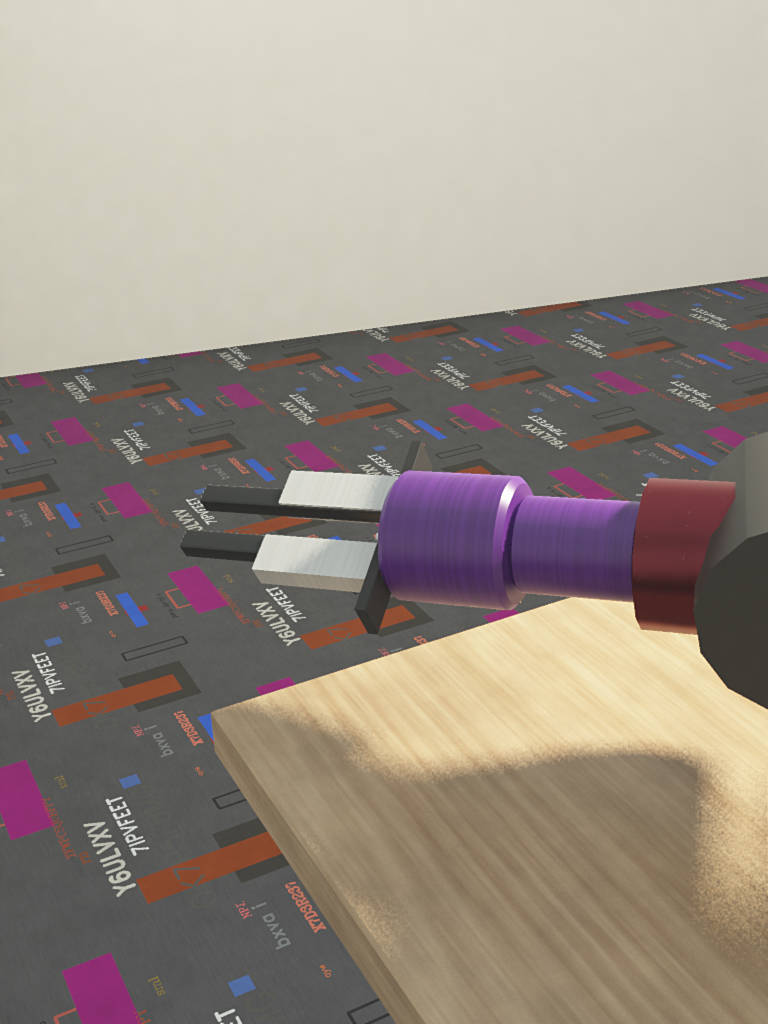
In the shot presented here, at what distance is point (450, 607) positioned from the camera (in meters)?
2.051

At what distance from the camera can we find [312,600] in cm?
208.3

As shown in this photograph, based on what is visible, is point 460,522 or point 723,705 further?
point 723,705

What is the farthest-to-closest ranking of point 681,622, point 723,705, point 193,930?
point 193,930, point 723,705, point 681,622

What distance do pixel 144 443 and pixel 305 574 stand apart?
2.112m

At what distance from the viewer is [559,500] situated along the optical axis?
600 millimetres

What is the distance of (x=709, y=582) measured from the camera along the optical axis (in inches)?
20.58

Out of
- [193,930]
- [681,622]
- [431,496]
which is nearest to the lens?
[681,622]

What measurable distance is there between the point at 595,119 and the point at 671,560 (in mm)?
2945

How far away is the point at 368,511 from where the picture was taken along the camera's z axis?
650mm

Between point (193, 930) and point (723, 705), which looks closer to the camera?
point (723, 705)

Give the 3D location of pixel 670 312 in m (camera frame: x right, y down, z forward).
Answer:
(0.771, -0.537, 3.374)

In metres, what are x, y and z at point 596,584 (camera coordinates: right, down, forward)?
(0.099, 0.034, 0.583)

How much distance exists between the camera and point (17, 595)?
6.972 feet

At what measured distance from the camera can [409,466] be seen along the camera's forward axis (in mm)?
652

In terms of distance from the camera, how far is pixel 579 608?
751mm

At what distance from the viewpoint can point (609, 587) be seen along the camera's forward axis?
0.581 m

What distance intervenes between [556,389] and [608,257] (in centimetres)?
73.2

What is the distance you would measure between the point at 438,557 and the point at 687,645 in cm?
19.3

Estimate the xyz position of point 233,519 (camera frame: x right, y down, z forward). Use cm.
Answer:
(-28.3, 1.4, 235.5)

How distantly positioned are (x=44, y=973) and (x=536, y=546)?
3.407ft

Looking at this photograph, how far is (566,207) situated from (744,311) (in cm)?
55.3

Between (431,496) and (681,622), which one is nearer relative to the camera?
(681,622)
